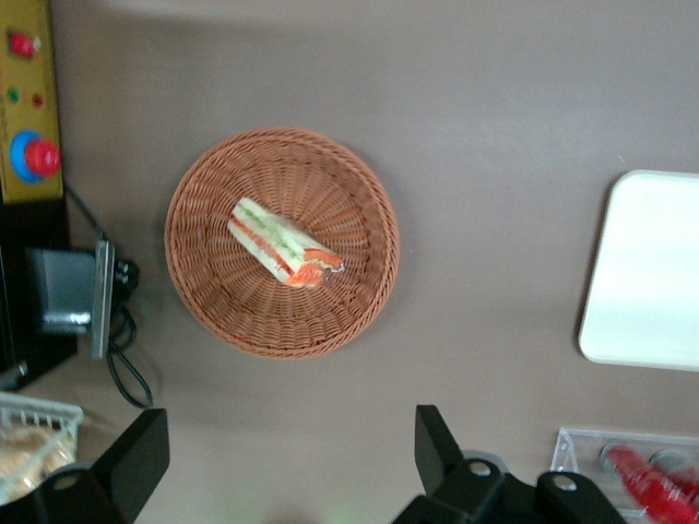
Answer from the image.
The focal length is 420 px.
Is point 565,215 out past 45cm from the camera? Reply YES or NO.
YES

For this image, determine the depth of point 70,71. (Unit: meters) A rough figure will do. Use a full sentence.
Point 70,71 lies at roughly 0.54m from the camera.

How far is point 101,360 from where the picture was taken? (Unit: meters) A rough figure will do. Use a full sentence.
Point 101,360 sits 0.63m from the camera.

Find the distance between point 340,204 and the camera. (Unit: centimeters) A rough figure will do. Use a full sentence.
The depth of point 340,204 is 56cm.

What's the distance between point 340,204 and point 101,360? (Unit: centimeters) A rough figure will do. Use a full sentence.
Point 101,360 lies at a distance from point 340,204 of about 43cm.

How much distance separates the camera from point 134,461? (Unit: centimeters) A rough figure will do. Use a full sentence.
From the lens, point 134,461 is about 12cm away.

